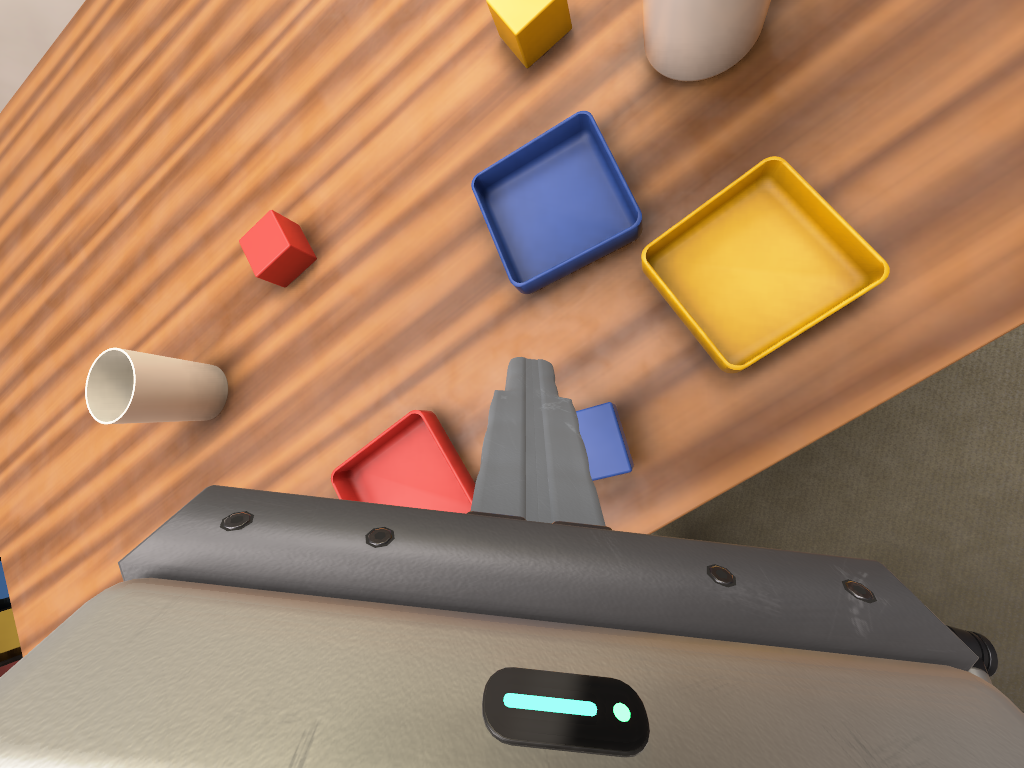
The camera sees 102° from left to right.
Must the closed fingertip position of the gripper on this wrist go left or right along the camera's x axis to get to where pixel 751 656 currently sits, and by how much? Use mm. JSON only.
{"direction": "right", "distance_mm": 25}

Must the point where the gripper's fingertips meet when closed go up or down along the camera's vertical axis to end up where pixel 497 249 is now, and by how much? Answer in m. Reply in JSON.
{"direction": "up", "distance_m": 0.108}

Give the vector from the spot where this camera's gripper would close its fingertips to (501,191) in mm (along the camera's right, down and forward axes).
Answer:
(-18, -169, 157)

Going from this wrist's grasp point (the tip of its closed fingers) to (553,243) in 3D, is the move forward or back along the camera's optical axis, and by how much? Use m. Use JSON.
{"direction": "forward", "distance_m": 0.138}

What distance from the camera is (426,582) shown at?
0.062 metres

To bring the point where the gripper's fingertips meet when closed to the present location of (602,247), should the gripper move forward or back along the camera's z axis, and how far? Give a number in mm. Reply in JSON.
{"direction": "forward", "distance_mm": 106}

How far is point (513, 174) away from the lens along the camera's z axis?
36.1cm

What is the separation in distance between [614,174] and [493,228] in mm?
104

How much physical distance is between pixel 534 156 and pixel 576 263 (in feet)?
0.352

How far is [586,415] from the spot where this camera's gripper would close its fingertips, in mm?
98

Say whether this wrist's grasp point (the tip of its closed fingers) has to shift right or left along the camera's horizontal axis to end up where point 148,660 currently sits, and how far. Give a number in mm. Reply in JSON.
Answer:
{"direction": "left", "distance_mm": 50}

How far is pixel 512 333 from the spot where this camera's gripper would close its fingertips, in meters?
0.151

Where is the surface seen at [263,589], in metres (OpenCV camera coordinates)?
(-0.036, 0.030, 0.061)

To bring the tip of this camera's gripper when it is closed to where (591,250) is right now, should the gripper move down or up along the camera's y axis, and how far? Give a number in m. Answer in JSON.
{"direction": "up", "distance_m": 0.099}

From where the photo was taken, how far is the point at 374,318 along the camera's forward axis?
400 mm

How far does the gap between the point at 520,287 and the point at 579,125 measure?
5.59 inches

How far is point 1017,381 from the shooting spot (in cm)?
79.9

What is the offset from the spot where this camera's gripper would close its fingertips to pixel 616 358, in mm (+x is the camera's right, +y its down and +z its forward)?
(74, -18, 116)

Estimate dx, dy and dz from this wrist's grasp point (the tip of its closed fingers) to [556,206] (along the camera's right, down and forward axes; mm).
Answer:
(29, -148, 140)

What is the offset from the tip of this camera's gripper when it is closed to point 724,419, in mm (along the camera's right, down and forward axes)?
(144, 27, 88)
